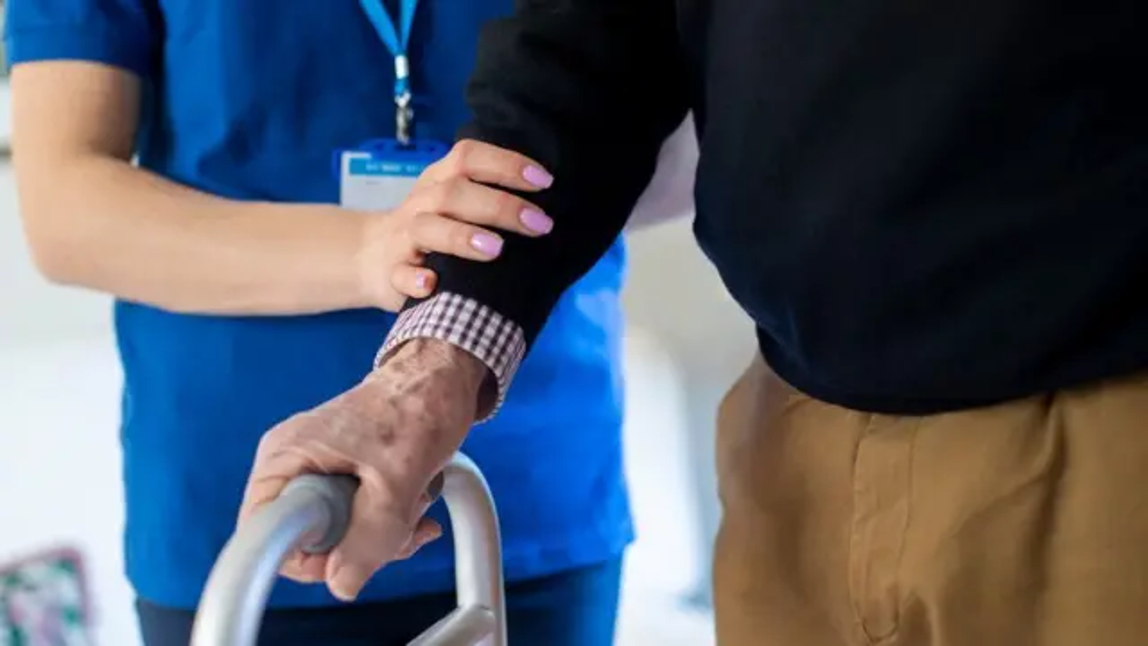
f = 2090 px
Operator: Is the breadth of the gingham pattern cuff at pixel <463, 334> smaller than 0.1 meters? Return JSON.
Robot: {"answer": true}
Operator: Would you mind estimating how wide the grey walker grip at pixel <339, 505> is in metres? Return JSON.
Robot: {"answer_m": 0.03}
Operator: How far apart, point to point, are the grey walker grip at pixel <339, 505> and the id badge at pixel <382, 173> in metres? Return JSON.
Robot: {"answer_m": 0.46}
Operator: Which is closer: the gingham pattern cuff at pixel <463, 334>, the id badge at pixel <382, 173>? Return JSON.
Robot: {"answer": "gingham pattern cuff"}
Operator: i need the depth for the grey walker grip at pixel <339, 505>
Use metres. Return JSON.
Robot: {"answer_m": 1.20}
